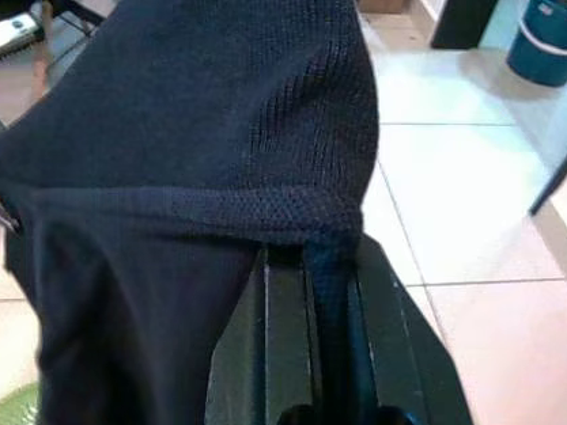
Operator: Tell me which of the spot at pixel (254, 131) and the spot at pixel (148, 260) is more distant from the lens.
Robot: the spot at pixel (148, 260)
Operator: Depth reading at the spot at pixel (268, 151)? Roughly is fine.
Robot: approx. 4in
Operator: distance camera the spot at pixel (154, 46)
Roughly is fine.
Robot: approx. 5in
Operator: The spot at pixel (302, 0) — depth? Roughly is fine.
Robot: approx. 4in
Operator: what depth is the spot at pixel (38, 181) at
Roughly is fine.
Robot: approx. 7in
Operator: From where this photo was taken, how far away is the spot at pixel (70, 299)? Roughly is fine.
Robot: approx. 6in
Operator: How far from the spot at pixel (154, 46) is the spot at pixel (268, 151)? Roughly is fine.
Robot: approx. 2in
